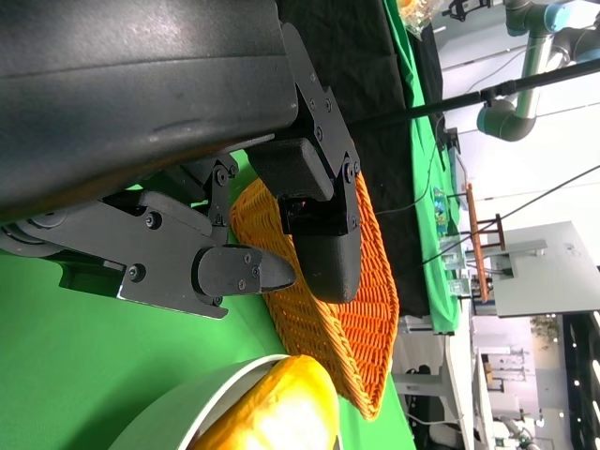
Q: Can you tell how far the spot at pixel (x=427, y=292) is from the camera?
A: 1.040 meters
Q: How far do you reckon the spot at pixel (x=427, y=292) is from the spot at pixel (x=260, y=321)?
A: 0.785 meters
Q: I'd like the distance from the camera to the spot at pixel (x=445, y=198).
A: 1.173 meters
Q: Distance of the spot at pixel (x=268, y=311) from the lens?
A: 0.380 meters
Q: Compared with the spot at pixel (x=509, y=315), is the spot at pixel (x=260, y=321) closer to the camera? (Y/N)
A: Y
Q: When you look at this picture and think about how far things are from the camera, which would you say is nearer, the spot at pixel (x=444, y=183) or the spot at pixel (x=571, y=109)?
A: The spot at pixel (x=444, y=183)
